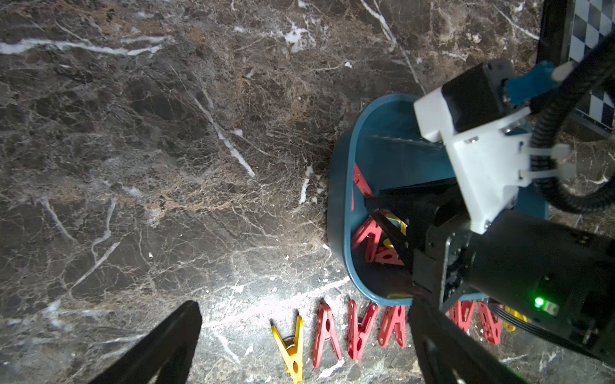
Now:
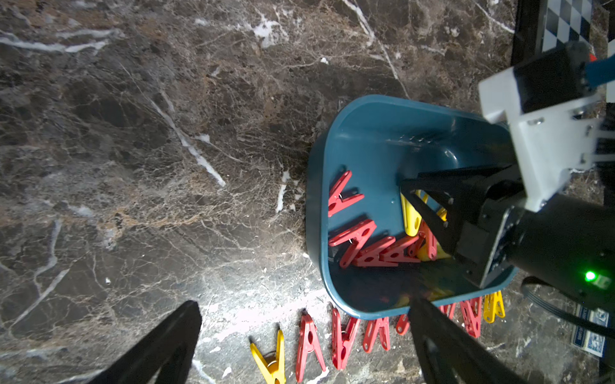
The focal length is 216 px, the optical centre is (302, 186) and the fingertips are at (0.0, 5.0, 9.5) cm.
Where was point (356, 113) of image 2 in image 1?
[376, 114]
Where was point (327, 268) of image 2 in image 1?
[349, 253]
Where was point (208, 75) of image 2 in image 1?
[243, 76]
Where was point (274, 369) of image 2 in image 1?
[293, 352]
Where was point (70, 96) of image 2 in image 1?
[129, 92]
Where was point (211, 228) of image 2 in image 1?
[241, 215]
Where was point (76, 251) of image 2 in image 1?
[126, 226]
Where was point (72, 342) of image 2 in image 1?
[119, 307]
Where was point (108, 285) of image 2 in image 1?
[150, 259]
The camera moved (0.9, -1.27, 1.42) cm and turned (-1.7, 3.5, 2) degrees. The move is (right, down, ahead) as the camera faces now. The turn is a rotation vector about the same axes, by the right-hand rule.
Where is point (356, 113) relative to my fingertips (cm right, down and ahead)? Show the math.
In image 1: (376, 114)
Lens distortion: small
With the camera's turn undone = (376, 114) rotated by (1.7, -3.5, -2) degrees = (360, 106)
Parallax in y = 106 - 113 = -7 px, too small to triangulate
Estimated depth ≈ 17.8 cm
Right of the camera ≈ 4.5 cm
Down from the camera ≈ -5.6 cm
Offset = (right, down, depth) - fingertips = (4.5, -5.6, 17.8) - (0.0, 5.0, 9.5) = (4.5, -10.6, 8.3) cm
Between the fingers? no
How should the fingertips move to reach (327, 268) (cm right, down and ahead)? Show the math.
In image 1: (349, 253)
Lens distortion: small
With the camera's turn undone = (349, 253) rotated by (1.7, -3.5, -2) degrees = (337, 244)
Parallax in y = 244 - 268 = -24 px
Pixels from centre = 244 - 186 = 58 px
Depth = (focal length * move down - pixels from centre * move ahead) / parallax = (216 * (-1.27) - 58 * 1.42) / (-24) = (-274.32 - 82.36) / (-24) = -356.68 / (-24) = 14.9 cm
Right of the camera ≈ 1.8 cm
Down from the camera ≈ 5.3 cm
Offset = (right, down, depth) - fingertips = (1.8, 5.3, 14.9) - (0.0, 5.0, 9.5) = (1.8, 0.3, 5.4) cm
Between the fingers? no
